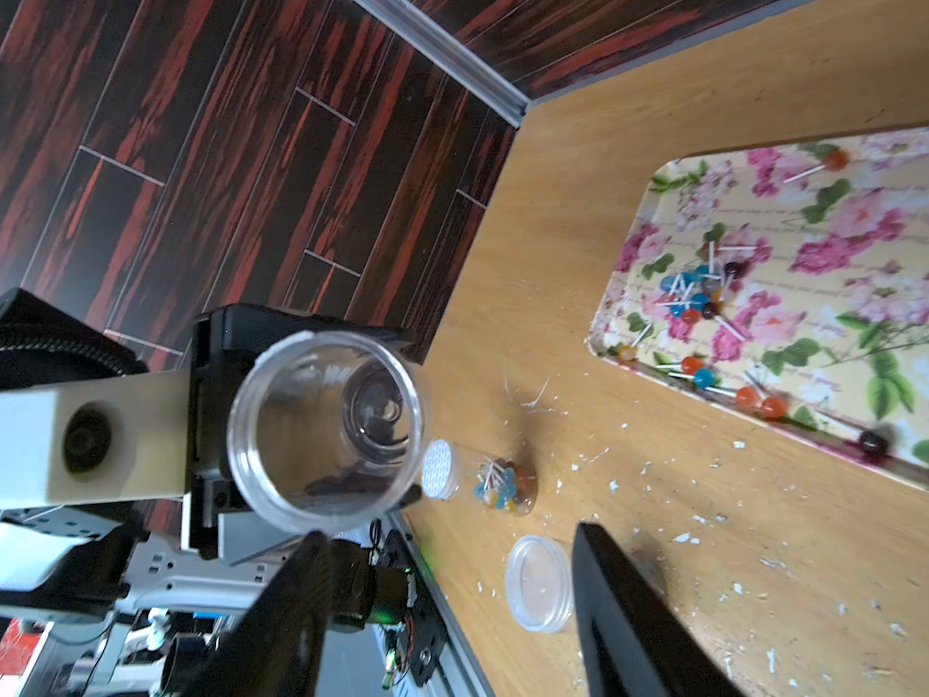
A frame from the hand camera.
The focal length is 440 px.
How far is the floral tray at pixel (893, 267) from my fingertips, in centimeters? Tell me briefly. roughly 36.3 centimeters
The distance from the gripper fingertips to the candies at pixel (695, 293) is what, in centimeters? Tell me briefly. Close to 38.7 centimeters.
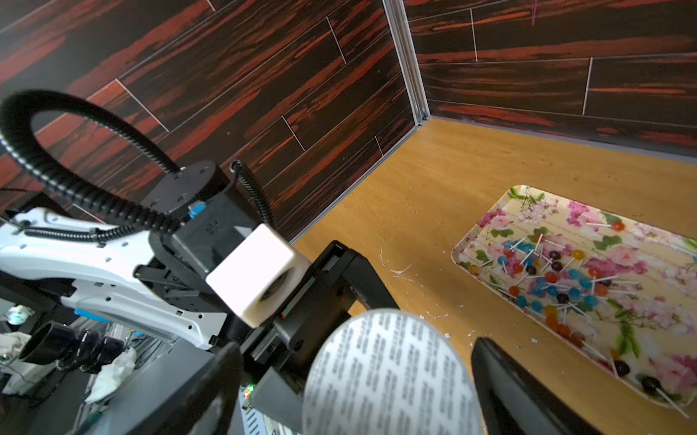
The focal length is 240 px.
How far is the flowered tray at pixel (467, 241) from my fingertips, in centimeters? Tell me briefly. roughly 44.0 centimeters
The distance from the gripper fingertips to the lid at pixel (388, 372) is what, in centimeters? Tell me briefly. Close to 2.2 centimeters.
